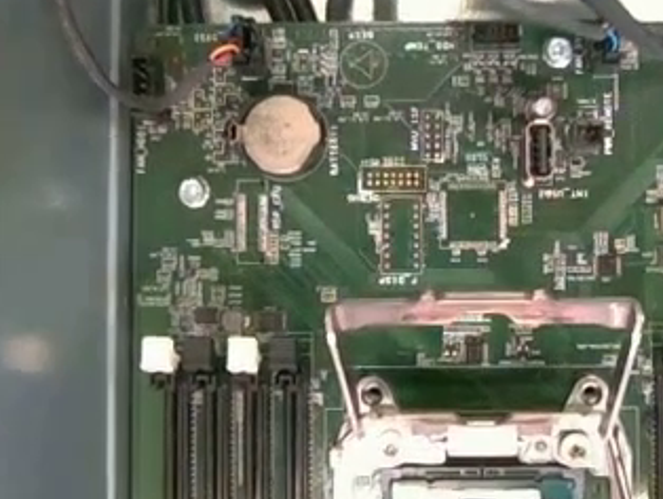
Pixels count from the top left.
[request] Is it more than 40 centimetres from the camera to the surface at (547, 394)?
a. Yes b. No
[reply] b. No
